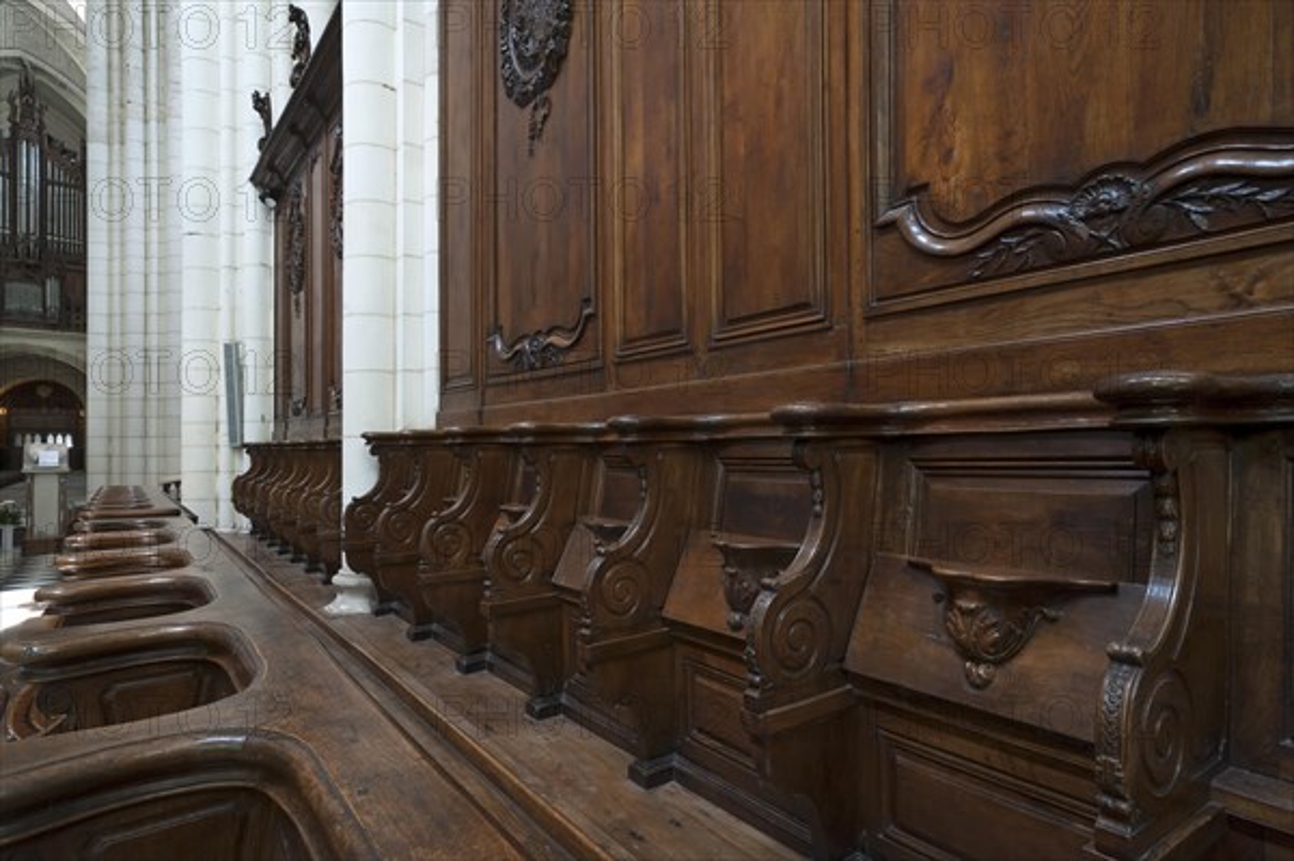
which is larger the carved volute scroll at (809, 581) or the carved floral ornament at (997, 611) the carved volute scroll
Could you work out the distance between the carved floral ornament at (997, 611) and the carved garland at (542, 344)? around 2.62 m
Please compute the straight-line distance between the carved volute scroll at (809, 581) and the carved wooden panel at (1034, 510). around 0.49 m
